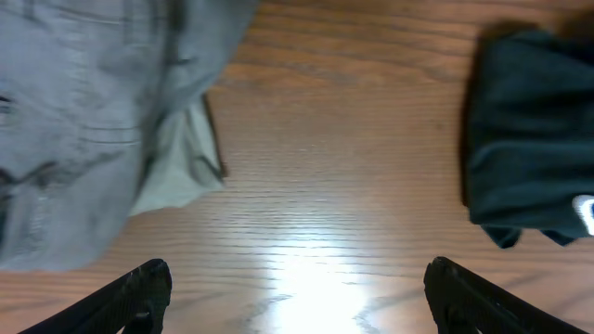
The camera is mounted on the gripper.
### Is the spot at pixel [506, 252] more distant from the camera than 700 mm? Write 1 for yes and 0 for no.
0

### Is distance camera to the spot at pixel [377, 19] smaller than 470 mm? Write 1 for yes and 0 for no.
1

### Answer this for the image: the spot at pixel [32, 53] closer to the camera than the spot at pixel [321, 159]? Write 1 for yes and 0 for no.
1

### Between the spot at pixel [439, 199] and the spot at pixel [364, 198], how far is it in mm?
68 mm

### Report the depth value at the spot at pixel [364, 198]. Use mm.
265 mm

